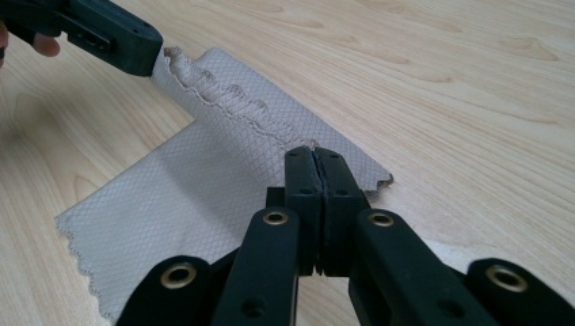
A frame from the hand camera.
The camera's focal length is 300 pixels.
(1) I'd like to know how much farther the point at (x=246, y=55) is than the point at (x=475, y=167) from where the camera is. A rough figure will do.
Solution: ~8 cm
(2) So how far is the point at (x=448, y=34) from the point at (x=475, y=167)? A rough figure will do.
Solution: ~13 cm
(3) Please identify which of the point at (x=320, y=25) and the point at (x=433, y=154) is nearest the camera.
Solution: The point at (x=433, y=154)
